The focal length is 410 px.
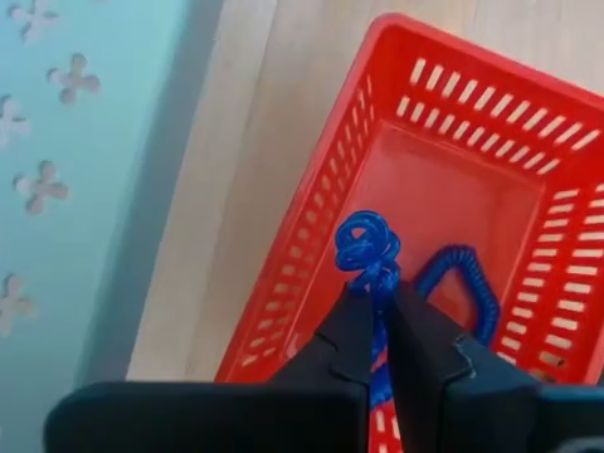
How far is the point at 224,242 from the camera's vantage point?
19.3cm

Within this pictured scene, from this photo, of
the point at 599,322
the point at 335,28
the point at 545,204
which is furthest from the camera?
the point at 335,28

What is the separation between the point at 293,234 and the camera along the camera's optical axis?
0.138 m

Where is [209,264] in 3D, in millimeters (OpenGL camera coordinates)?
(-42, -18, -192)

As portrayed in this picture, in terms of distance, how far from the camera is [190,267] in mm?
193

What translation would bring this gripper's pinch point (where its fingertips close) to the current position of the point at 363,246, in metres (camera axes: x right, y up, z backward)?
(-0.004, 0.015, 0.006)

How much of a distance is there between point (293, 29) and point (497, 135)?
111 millimetres

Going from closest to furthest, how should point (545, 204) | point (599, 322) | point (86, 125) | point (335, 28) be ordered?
point (86, 125) → point (599, 322) → point (545, 204) → point (335, 28)

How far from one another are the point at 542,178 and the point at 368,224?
12.1 cm

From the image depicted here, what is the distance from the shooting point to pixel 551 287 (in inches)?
6.05

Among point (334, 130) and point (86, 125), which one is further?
point (334, 130)

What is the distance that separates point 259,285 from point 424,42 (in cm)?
10.1

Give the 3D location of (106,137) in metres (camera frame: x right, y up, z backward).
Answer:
(-0.025, 0.012, -0.055)

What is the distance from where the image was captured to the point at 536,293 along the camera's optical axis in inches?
6.32

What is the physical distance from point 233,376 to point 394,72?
127 mm

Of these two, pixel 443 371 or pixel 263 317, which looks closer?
pixel 443 371

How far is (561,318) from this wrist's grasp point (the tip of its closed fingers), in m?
0.085

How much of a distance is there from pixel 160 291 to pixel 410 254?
0.380 feet

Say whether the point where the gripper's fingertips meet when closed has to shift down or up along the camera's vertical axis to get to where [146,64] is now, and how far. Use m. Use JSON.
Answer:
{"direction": "up", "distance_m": 0.042}

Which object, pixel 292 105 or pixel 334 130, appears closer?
pixel 334 130

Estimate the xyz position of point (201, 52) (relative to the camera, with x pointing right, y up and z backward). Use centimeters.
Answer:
(-1.5, 2.6, -6.3)

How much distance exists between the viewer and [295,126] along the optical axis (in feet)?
0.646

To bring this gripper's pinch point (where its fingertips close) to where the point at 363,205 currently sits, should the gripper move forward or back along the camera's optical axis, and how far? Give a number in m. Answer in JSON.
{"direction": "forward", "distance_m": 0.079}

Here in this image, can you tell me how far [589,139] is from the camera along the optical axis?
14.5 centimetres

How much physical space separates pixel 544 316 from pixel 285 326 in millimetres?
107

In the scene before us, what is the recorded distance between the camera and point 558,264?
0.155m

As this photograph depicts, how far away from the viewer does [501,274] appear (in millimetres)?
178
